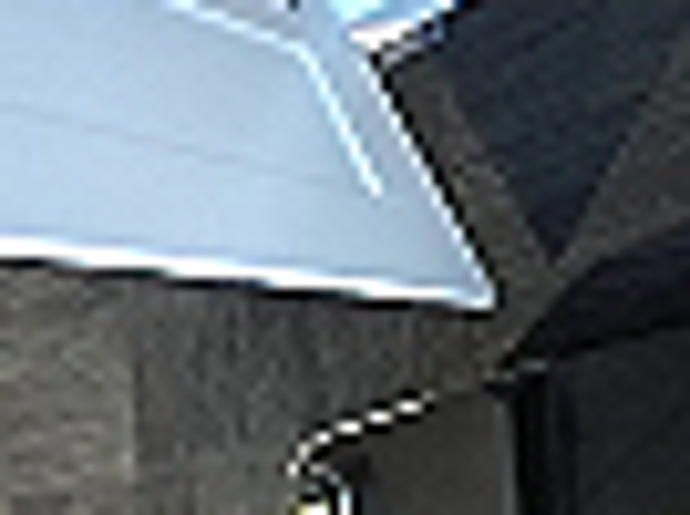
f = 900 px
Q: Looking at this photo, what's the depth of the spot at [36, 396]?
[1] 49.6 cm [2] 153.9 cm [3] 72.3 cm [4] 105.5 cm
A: [2] 153.9 cm
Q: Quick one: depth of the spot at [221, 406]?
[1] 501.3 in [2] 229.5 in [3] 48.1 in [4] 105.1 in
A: [3] 48.1 in
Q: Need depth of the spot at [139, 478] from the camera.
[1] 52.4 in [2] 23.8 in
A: [1] 52.4 in
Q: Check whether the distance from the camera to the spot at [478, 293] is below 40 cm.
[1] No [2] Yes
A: [1] No
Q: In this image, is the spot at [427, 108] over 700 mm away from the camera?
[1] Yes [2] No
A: [1] Yes
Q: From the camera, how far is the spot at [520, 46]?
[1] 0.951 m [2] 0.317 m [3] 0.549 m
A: [1] 0.951 m
